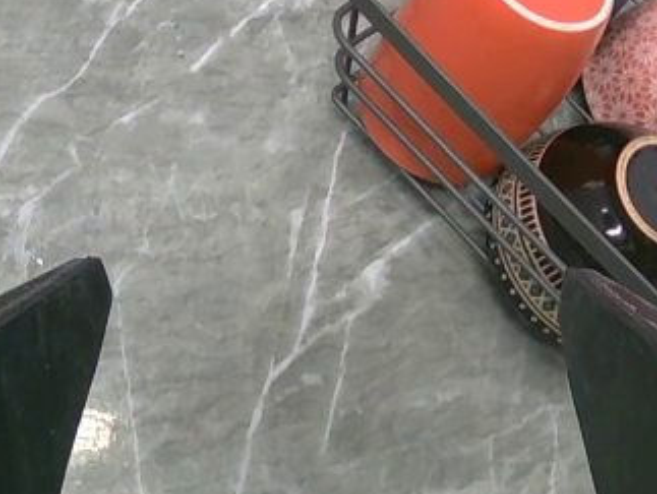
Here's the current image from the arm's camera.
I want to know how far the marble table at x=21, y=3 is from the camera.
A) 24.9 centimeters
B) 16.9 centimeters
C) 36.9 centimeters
C

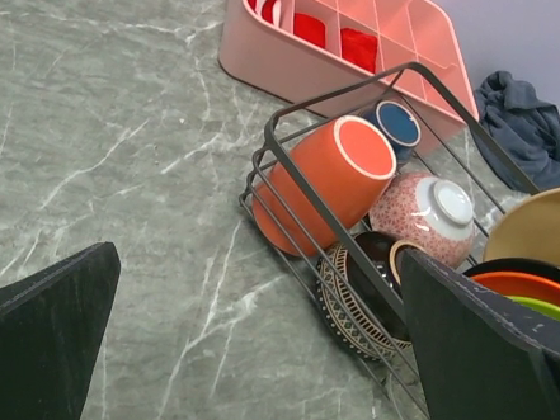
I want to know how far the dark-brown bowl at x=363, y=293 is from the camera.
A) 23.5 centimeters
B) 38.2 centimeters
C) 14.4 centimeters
B

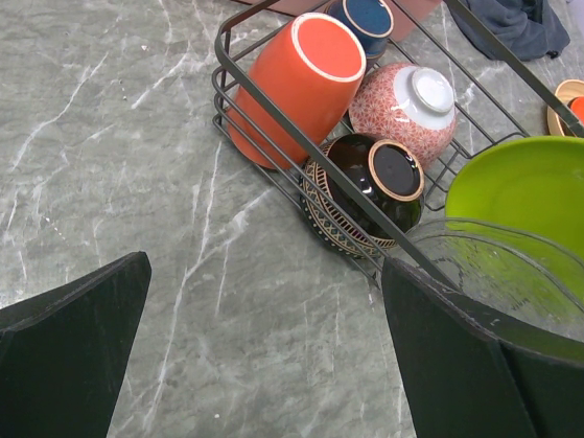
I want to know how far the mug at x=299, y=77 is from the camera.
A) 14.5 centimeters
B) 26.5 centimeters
B

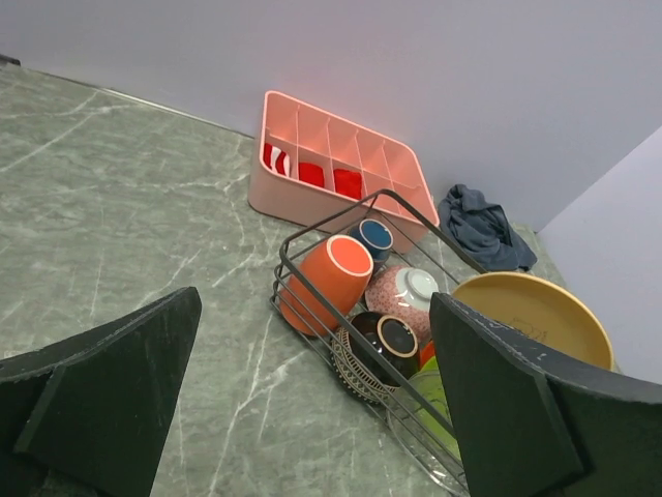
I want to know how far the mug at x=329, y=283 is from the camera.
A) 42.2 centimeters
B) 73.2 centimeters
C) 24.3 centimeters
A

